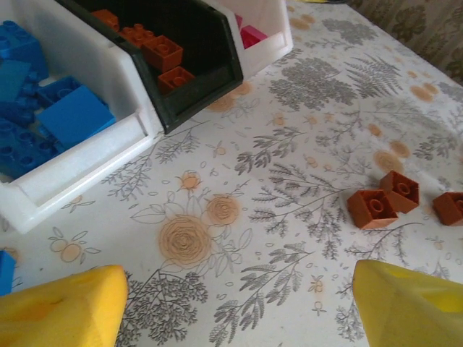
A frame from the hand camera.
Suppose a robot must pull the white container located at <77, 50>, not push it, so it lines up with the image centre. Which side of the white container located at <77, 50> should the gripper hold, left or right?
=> Right.
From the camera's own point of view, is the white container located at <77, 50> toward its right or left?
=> Left.
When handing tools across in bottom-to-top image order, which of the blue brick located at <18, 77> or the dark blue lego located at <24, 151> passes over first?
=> The dark blue lego.
